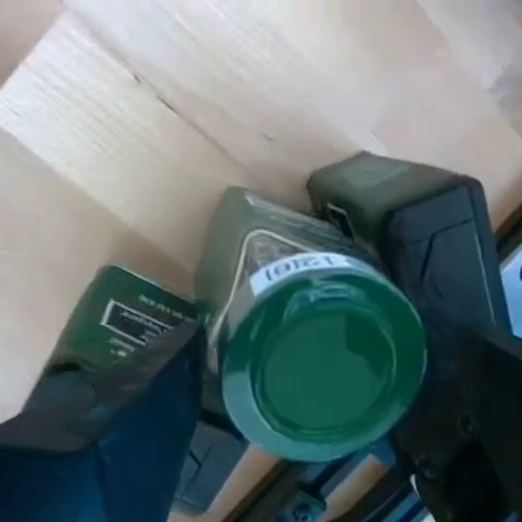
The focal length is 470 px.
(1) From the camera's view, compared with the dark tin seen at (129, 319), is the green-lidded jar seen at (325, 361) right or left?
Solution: right
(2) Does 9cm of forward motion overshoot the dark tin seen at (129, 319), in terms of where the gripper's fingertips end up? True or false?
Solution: true
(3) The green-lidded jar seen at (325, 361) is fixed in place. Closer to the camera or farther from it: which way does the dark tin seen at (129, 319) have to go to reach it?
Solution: closer
